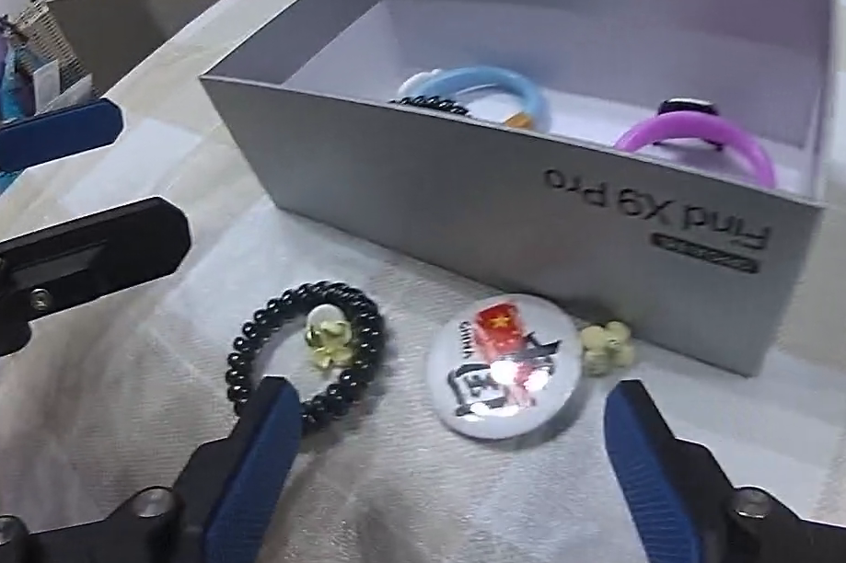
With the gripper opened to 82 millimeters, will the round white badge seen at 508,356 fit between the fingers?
yep
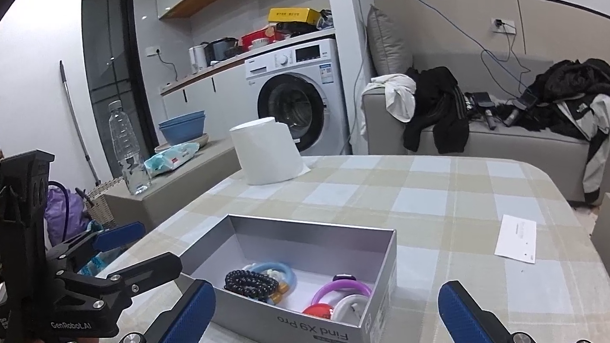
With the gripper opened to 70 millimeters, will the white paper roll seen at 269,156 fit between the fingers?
nope
